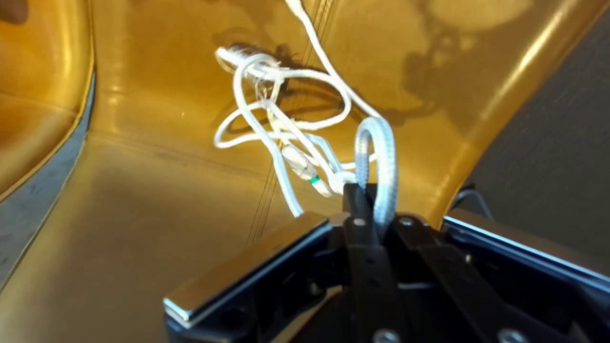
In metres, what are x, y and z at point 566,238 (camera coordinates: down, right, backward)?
(0.258, 1.007, -1.340)

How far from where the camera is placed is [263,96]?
1.189 ft

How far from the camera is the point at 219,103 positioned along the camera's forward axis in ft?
1.246

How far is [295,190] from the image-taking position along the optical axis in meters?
0.403

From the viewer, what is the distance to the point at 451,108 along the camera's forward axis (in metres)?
0.350

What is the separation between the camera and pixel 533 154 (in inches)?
45.75

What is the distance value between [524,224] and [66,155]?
4.821 feet

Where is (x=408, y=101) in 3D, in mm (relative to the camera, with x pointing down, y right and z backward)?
(-71, 105, -354)

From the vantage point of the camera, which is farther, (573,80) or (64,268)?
(573,80)

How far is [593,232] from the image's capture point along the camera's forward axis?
4.300 feet

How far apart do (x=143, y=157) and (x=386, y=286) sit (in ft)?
1.149

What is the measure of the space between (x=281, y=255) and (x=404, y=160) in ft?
0.981

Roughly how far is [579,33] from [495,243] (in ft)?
0.941

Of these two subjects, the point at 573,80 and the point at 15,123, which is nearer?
the point at 15,123

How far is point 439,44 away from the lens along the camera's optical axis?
0.324m

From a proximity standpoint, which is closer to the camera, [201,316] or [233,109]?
[201,316]

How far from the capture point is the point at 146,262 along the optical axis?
0.311 m

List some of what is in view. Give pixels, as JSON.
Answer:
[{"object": "white rope", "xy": [377, 142]}, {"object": "green band", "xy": [314, 179]}]
